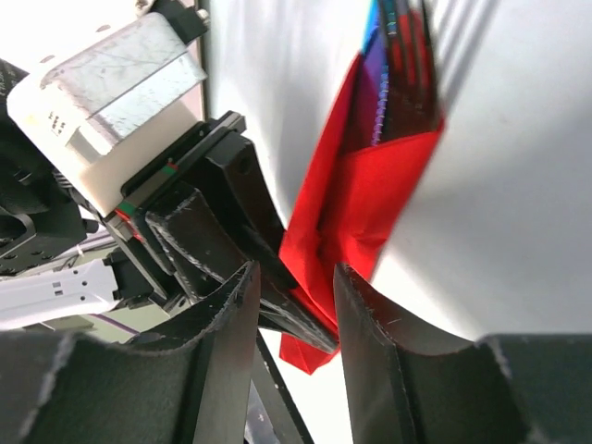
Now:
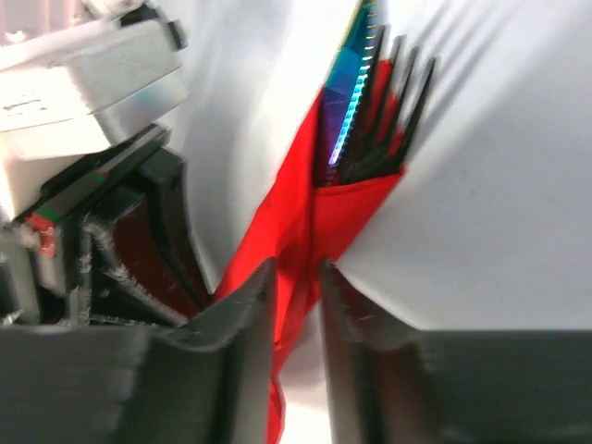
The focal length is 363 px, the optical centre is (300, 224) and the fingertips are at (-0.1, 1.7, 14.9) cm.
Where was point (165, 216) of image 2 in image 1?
[238, 200]
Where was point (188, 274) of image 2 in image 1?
[274, 253]
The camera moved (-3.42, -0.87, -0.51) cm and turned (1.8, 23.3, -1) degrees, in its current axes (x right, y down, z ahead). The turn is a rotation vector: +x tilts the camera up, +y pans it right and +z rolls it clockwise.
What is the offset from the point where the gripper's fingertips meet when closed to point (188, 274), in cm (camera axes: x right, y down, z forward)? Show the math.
Same point in image 1: (274, 253)
Lens distortion: small
Corrected for the turn = (274, 253) rotated by (-1.8, -23.3, 1) degrees = (111, 267)
Parallax in x = 111 - 188 = -77 px
Pixels from centre = 111 - 300 = -189 px
Depth = (focal length × move right - pixels from centre × move ahead) / parallax = (363 × (-3.42) - (-189) × (-0.51)) / (-77) = (-1241.46 - 96.39) / (-77) = -1337.85 / (-77) = 17.4 cm
Right of the camera = (x - centre x) × depth / focal length = (188 - 300) × 17.4 / 363 = -5.4 cm
Down from the camera = (y - centre y) × depth / focal length = (274 - 224) × 17.4 / 363 = 2.4 cm
From the fingertips = (right, down, depth) - fingertips = (-5.4, 2.4, 17.4) - (-0.1, 1.7, 14.9) = (-5.3, 0.7, 2.5) cm
Between the fingers? no
